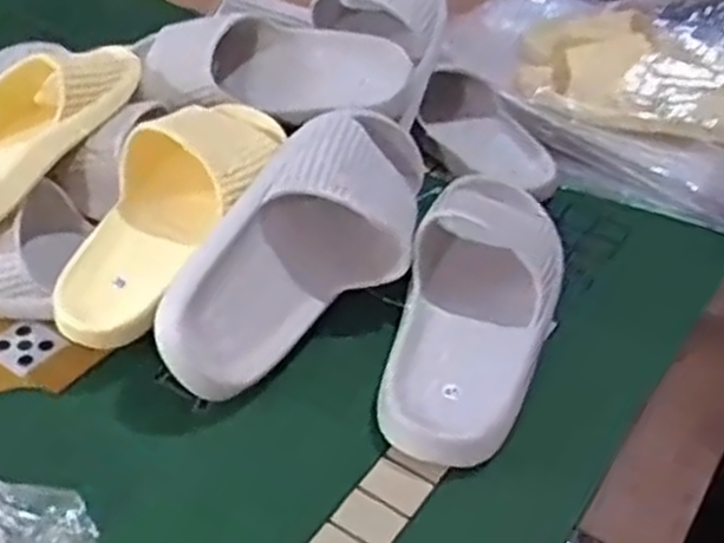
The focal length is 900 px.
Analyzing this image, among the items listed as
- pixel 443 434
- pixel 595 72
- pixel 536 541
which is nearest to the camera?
pixel 443 434

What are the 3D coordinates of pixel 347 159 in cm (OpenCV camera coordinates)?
(-1.1, -8.4, 67.3)

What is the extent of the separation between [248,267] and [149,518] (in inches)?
7.14

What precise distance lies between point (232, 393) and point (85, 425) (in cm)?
9.9

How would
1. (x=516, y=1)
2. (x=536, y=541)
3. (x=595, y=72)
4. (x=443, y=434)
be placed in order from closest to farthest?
(x=443, y=434)
(x=536, y=541)
(x=595, y=72)
(x=516, y=1)

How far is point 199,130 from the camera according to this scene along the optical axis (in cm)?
64.9

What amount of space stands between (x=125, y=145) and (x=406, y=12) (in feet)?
1.243

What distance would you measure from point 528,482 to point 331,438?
0.676 feet

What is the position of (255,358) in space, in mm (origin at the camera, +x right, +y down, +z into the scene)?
(-73, 60, 617)

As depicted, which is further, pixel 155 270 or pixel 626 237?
pixel 626 237

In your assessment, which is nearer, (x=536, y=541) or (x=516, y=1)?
(x=536, y=541)

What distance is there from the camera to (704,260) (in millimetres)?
779

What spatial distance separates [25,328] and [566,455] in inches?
17.13

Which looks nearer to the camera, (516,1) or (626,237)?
(626,237)

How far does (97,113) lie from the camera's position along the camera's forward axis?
683 mm

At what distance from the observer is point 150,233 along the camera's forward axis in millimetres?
653

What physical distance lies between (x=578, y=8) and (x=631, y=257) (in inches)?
16.31

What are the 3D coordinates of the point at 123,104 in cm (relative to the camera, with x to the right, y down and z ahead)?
(-19.1, -13.4, 71.4)

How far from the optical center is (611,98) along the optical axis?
864mm

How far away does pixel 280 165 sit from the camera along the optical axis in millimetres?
648

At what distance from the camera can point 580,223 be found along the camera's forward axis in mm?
771

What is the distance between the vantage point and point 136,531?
572mm

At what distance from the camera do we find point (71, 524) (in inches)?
19.58
